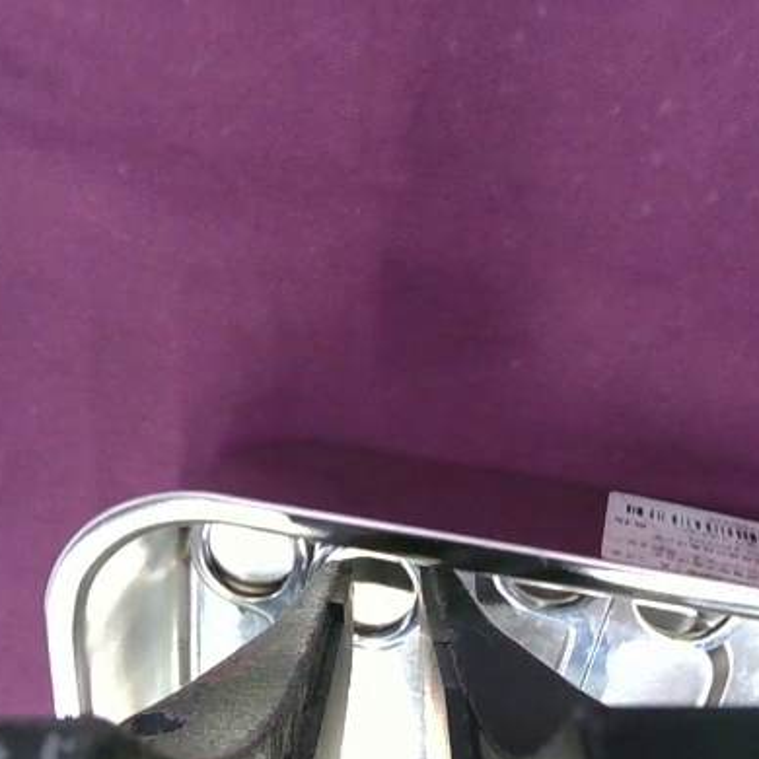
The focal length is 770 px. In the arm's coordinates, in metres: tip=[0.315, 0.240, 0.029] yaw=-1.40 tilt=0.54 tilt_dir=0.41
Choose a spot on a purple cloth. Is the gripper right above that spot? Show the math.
Purple cloth: pixel (689, 252)
Going straight down, the gripper lands at: (395, 549)
Error right in the image ~ 0.050 m
Error up in the image ~ 0.061 m
Image right, in the arm's axes = (cos(yaw), sin(yaw)) = (cos(-1.40), sin(-1.40)) = (0.170, -0.985)
Image up, in the arm's axes = (-sin(yaw), cos(yaw)) = (0.985, 0.170)
Move = error right * image right + error up * image up = 0.050 * (0.170, -0.985) + 0.061 * (0.985, 0.170) = (0.069, -0.039) m
Target = tip + move = (0.315, 0.240) + (0.069, -0.039) = (0.384, 0.201) m
Distance to move = sqrt(0.069**2 + (-0.039)**2) = 0.079 m
Lined up (within 0.02 m)? 0.079 >= 0.02, so no
